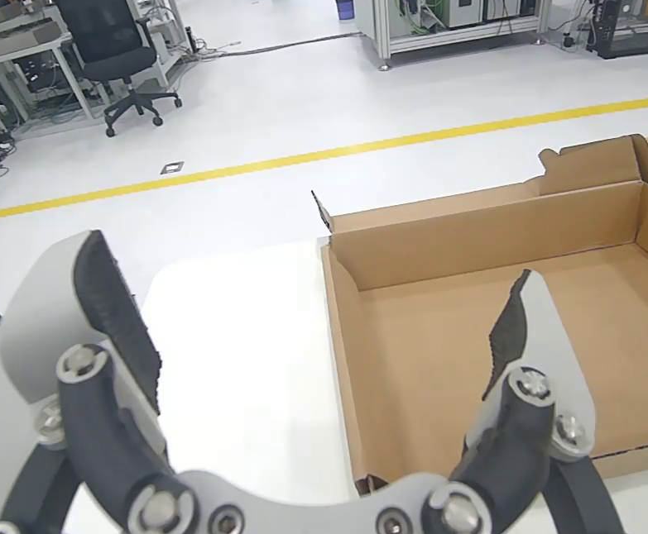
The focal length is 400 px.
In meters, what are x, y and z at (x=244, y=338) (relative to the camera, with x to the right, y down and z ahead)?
(-0.079, 0.071, 0.394)

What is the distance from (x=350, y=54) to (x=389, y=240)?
3305 mm

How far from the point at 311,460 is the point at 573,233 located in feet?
1.069

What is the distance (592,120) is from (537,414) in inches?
95.19

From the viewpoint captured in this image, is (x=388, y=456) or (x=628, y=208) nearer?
(x=388, y=456)

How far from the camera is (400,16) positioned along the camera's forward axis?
2.760 meters

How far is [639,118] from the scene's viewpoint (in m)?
1.908

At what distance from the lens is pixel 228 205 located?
74.27 inches

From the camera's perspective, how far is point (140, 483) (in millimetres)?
66

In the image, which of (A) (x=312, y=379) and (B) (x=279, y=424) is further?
(A) (x=312, y=379)

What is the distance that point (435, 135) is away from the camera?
207.0 cm

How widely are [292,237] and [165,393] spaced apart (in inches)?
51.50

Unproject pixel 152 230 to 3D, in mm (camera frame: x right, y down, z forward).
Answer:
(-816, -175, 1844)

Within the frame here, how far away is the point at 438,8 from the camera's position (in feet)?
9.176

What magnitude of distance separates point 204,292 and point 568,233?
0.389 metres

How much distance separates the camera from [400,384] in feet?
1.068

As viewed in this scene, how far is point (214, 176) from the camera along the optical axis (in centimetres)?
210.1

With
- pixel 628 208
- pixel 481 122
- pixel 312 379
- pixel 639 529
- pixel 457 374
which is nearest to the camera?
pixel 639 529

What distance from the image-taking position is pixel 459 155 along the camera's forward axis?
189.2 cm

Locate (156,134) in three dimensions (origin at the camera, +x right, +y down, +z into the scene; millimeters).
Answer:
(-1166, -925, 2663)

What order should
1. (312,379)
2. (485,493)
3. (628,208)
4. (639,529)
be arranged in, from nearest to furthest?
(485,493), (639,529), (312,379), (628,208)

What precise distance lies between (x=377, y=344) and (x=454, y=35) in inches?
121.73

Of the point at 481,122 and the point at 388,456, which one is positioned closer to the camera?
the point at 388,456
